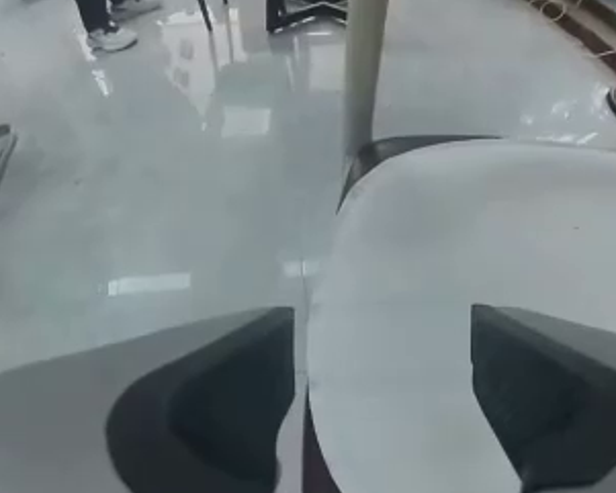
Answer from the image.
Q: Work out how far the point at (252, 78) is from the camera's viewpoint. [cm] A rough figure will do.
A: It's about 120 centimeters away.
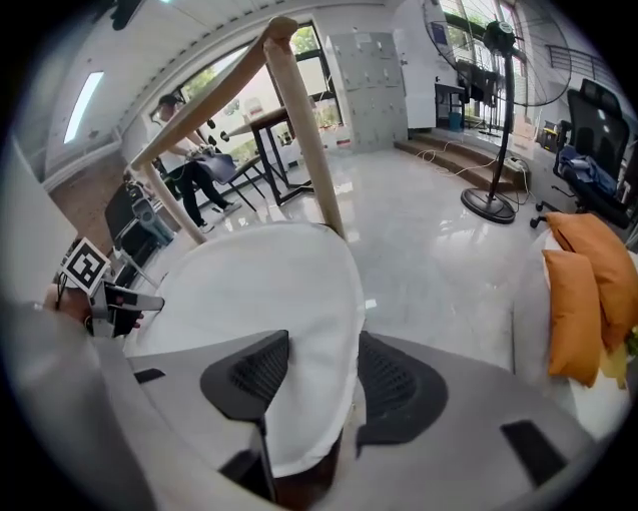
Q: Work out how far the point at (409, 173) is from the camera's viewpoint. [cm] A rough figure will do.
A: It's about 147 centimeters away.
